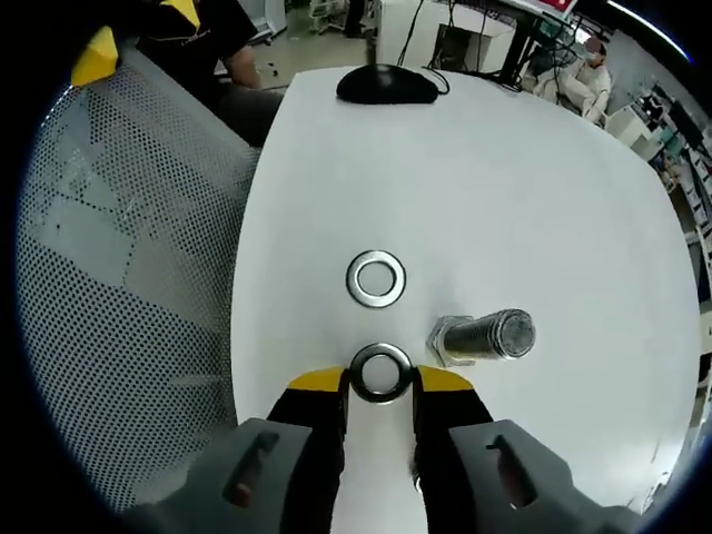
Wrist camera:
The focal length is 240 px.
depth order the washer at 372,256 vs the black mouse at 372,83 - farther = black mouse
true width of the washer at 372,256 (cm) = 3.6
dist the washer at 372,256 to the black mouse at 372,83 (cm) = 18.7
